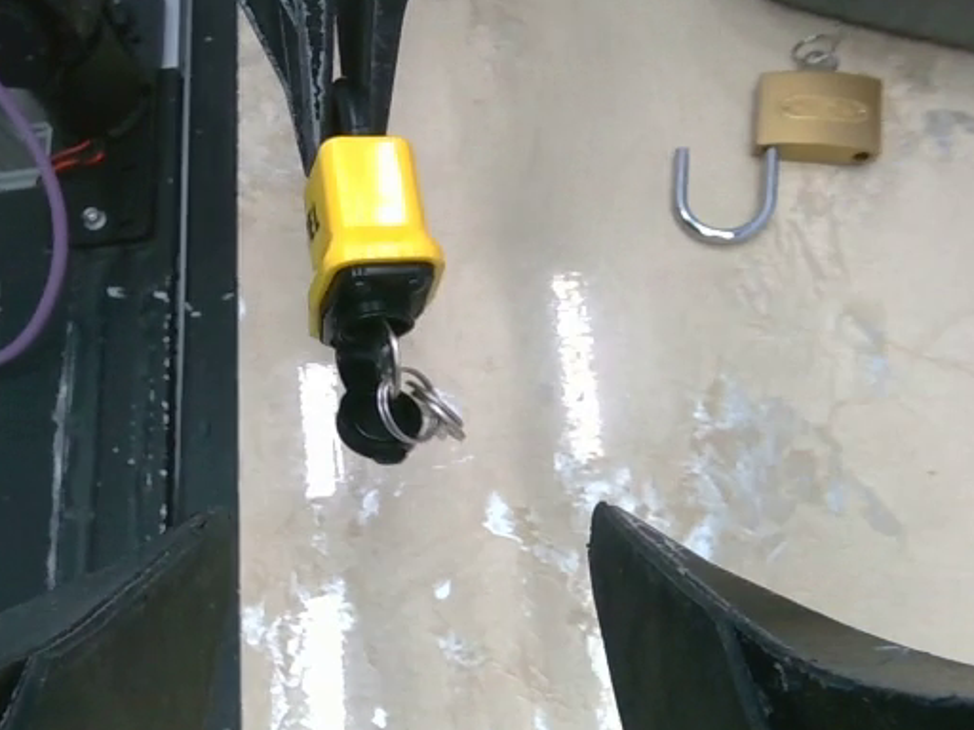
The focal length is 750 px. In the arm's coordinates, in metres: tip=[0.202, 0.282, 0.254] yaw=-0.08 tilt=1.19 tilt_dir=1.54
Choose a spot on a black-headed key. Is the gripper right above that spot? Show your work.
Black-headed key: at (370, 403)
Spot straight below the gripper: (464, 615)
Error right in the picture ≈ -0.013 m
Error up in the picture ≈ 0.033 m
Picture right, in the arm's axes = (cos(yaw), sin(yaw)) = (cos(-0.08), sin(-0.08)) = (0.997, -0.080)
Picture up, in the arm's axes = (-sin(yaw), cos(yaw)) = (0.080, 0.997)
Move = error right · picture right + error up · picture up = -0.013 · (0.997, -0.080) + 0.033 · (0.080, 0.997) = (-0.010, 0.034) m
Goal = tip + move = (0.202, 0.282) + (-0.010, 0.034) = (0.192, 0.316) m
Length of the move = √((-0.010)² + 0.034²) = 0.035 m
Lined up (within 0.02 m)? 0.035 ≥ 0.02, so no
